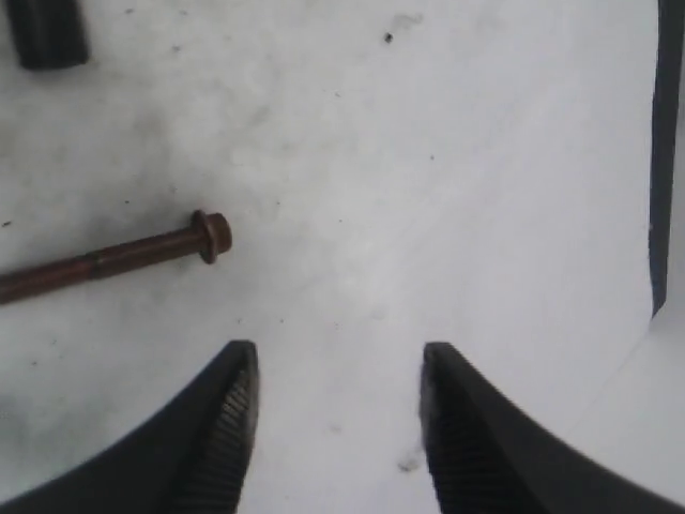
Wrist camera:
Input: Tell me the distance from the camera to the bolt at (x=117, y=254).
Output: Roughly 0.177 m from the viewpoint.
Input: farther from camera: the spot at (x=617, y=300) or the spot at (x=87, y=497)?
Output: That's the spot at (x=617, y=300).
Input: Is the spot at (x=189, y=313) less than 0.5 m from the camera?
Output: Yes
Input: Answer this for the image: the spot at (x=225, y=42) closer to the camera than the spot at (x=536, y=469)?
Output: No
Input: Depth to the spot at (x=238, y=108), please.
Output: Around 0.195 m.
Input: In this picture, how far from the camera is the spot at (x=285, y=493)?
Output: Somewhere near 0.282 m.
